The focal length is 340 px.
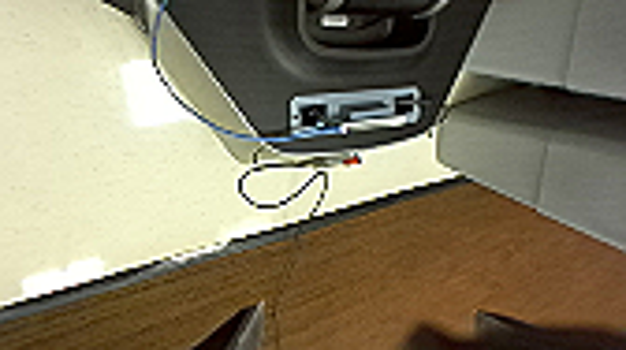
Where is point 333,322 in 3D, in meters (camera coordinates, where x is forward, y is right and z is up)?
(1.135, 0.069, -0.495)

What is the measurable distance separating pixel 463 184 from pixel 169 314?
105.6 centimetres

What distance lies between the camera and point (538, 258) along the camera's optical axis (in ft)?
5.72

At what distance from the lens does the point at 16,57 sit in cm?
57.1

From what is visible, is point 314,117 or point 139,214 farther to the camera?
point 139,214

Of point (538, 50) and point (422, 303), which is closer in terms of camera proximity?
point (538, 50)

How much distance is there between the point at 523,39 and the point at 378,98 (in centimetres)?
53.5

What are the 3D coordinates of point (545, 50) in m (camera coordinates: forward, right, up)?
(0.759, 0.524, 0.281)

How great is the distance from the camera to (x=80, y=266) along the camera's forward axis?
73.1 cm

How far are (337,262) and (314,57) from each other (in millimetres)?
774

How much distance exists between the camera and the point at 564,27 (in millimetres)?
716

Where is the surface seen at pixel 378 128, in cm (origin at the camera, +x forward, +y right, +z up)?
(50.9, 9.8, 7.0)

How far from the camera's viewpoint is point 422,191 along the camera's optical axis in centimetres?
117.6

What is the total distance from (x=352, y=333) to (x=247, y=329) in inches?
47.71

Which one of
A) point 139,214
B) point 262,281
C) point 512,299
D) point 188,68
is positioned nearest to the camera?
point 188,68

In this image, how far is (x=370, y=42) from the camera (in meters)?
0.51

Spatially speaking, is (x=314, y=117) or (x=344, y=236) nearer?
(x=314, y=117)

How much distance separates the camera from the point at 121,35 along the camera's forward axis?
624 mm

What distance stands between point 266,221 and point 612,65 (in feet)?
2.73

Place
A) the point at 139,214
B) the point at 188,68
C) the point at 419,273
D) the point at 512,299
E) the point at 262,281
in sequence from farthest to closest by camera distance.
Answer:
the point at 512,299 > the point at 419,273 > the point at 262,281 > the point at 139,214 > the point at 188,68

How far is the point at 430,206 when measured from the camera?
1.20 metres

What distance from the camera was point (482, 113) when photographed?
0.98m

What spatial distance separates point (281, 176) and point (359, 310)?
2.010 feet
